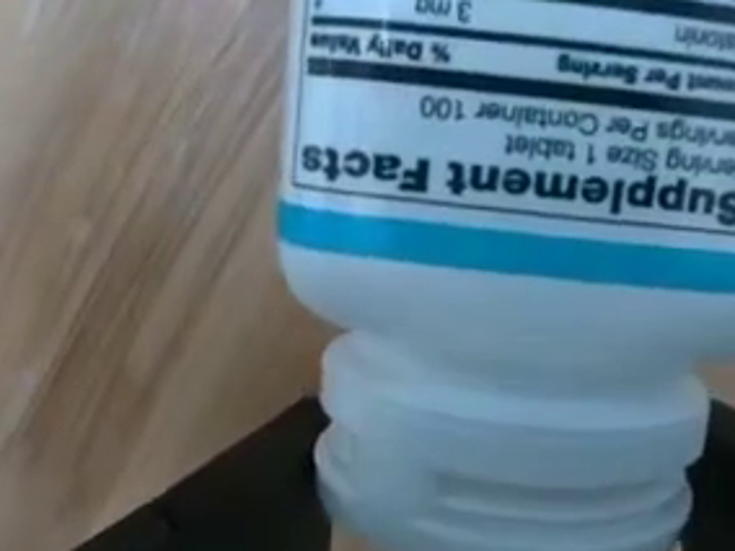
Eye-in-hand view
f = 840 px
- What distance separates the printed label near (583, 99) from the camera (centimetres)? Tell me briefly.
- Estimated at 6.3 cm.
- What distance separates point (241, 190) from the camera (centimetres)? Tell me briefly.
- Estimated at 10.8 cm.
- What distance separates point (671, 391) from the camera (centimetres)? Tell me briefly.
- Estimated at 7.6 cm.
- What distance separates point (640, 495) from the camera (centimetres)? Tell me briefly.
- Estimated at 7.8 cm.
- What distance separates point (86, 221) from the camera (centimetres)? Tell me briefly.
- Estimated at 10.9 cm.
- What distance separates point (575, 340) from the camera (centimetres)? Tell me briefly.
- Estimated at 6.8 cm.
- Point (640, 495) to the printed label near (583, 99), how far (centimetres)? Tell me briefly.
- ~3.9 cm
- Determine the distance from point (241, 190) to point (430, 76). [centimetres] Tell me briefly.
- approx 4.8 cm
